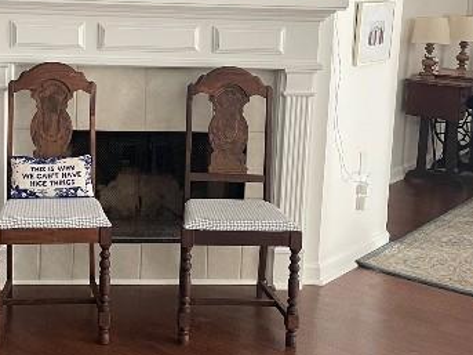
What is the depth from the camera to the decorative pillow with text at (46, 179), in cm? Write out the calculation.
Opposite edges: (9, 177), (93, 176)
Physical size across the line of sight ≈ 32.7 cm
Apparent size = sqrt((93 - 9)^2 + (177 - 176)^2) = 84 px
Focal length ≈ 860 px
Distance from the camera = focal length * physical size / apparent size = 860 * 32.7 / 84 = 334.8 cm
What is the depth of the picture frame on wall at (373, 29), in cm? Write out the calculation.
Opposite edges: (375, 0), (372, 64)
Physical size across the line of sight ≈ 29.3 cm
Apparent size = sqrt((375 - 372)^2 + (64 - 0)^2) = 64 px
Distance from the camera = focal length * physical size / apparent size = 860 * 29.3 / 64 = 393.7 cm
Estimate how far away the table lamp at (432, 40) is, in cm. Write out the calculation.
Opposite edges: (430, 16), (430, 75)
Physical size across the line of sight ≈ 39.6 cm
Apparent size = 75 - 16 = 59 px
Distance from the camera = focal length * physical size / apparent size = 860 * 39.6 / 59 = 577.2 cm
